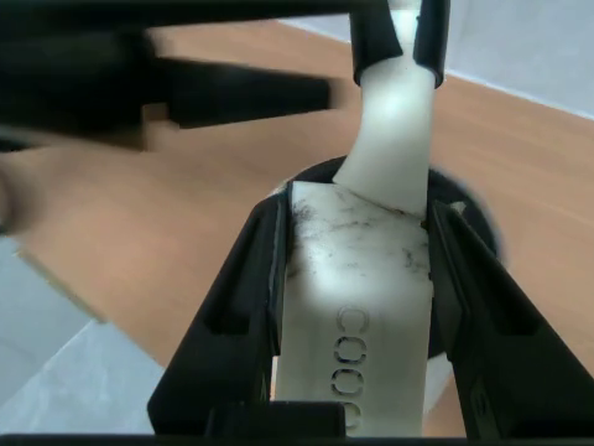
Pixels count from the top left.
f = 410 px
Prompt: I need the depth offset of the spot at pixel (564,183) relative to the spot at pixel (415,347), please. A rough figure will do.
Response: ~15 inches

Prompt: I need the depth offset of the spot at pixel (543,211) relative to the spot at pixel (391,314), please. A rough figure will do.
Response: ~14 inches

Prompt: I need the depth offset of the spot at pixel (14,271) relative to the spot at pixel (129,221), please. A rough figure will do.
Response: ~19 inches

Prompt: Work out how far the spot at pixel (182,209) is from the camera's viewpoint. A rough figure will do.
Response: ~21 inches

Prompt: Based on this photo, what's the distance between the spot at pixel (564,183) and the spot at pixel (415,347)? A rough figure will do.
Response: ~19 inches

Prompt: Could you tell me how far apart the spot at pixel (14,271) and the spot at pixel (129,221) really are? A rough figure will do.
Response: ~27 inches

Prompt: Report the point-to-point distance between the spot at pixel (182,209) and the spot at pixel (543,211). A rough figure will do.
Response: ~18 inches

